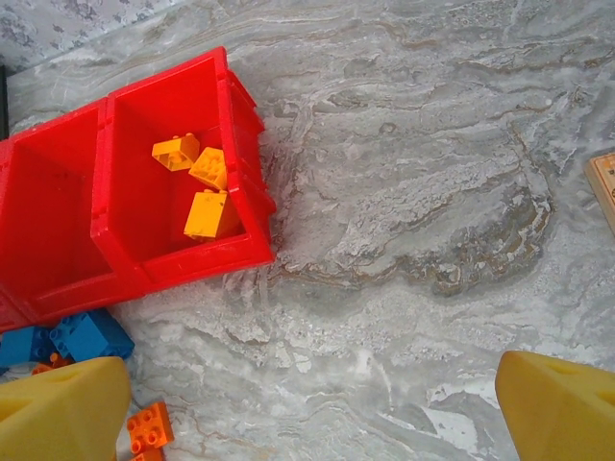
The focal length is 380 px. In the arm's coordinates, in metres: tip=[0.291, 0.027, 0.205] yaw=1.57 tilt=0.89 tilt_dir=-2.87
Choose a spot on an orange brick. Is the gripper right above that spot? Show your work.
Orange brick: at (150, 429)
Spot straight below the gripper: (399, 382)
Error right in the image ≈ -0.195 m
Error up in the image ≈ -0.030 m
Image right, in the arm's axes = (cos(yaw), sin(yaw)) = (cos(1.57), sin(1.57)) = (0.001, 1.000)
Image up, in the arm's axes = (-sin(yaw), cos(yaw)) = (-1.000, 0.001)
Move = error right × image right + error up × image up = -0.195 × (0.001, 1.000) + (-0.030) × (-1.000, 0.001) = (0.030, -0.195) m
Target = tip + move = (0.291, 0.027) + (0.030, -0.195) = (0.321, -0.168) m
Distance to move = √(0.030² + (-0.195)²) = 0.197 m
Lined up (within 0.02 m)? 0.197 ≥ 0.02, so no
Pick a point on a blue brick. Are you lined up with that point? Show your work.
Blue brick: at (26, 345)
Spot straight below the gripper: (399, 382)
Error right in the image ≈ -0.322 m
Error up in the image ≈ 0.039 m
Image right, in the arm's axes = (cos(yaw), sin(yaw)) = (cos(1.57), sin(1.57)) = (0.001, 1.000)
Image up, in the arm's axes = (-sin(yaw), cos(yaw)) = (-1.000, 0.001)
Move = error right × image right + error up × image up = -0.322 × (0.001, 1.000) + 0.039 × (-1.000, 0.001) = (-0.039, -0.322) m
Target = tip + move = (0.291, 0.027) + (-0.039, -0.322) = (0.252, -0.295) m
Distance to move = √((-0.039)² + (-0.322)²) = 0.324 m
Lined up (within 0.02 m)? 0.324 ≥ 0.02, so no
